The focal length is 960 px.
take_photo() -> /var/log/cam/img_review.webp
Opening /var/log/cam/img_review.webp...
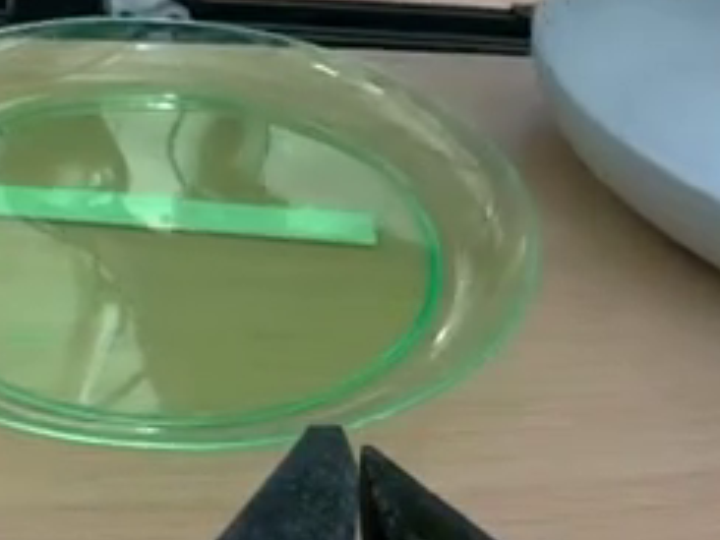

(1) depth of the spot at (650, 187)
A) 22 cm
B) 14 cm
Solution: A
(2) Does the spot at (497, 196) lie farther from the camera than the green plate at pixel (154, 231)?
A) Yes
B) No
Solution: A
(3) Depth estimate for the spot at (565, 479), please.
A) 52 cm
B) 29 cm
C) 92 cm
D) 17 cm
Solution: D
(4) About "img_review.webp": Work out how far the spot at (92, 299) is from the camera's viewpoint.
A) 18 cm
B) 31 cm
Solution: A
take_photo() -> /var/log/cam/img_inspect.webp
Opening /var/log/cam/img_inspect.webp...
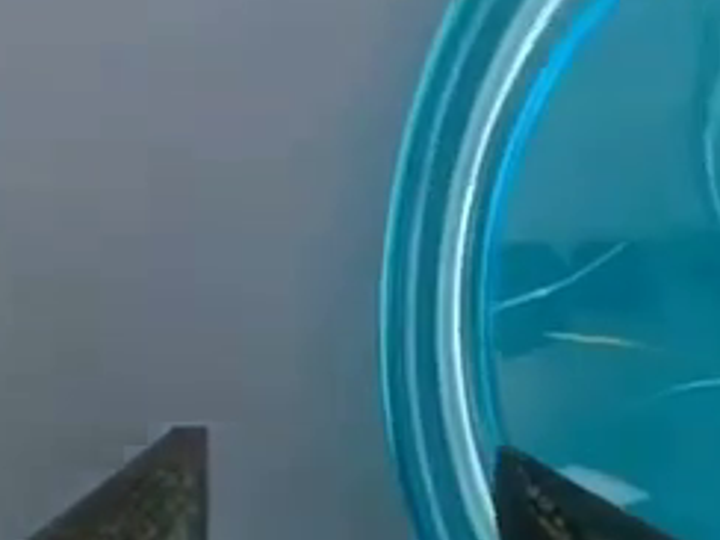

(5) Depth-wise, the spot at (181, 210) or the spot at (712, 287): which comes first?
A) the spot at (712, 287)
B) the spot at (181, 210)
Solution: B
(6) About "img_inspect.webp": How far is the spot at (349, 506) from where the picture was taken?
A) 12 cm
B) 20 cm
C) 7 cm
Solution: A
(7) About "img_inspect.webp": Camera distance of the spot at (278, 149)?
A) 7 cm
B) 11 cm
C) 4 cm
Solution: B
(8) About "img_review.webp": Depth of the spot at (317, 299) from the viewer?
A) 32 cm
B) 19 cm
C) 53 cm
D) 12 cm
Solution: B
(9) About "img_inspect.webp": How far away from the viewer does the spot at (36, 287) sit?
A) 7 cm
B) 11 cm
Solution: B
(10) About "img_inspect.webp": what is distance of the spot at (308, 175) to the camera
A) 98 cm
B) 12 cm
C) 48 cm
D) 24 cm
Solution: B
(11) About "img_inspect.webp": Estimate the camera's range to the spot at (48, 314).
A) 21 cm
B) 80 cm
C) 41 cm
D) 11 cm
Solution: D
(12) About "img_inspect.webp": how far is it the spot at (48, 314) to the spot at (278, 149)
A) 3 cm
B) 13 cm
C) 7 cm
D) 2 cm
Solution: A
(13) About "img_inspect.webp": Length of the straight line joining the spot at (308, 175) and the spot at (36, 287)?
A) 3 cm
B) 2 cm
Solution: A
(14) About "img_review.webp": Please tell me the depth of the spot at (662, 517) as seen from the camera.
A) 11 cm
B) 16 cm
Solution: B
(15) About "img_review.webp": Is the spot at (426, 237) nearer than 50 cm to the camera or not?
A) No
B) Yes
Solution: B
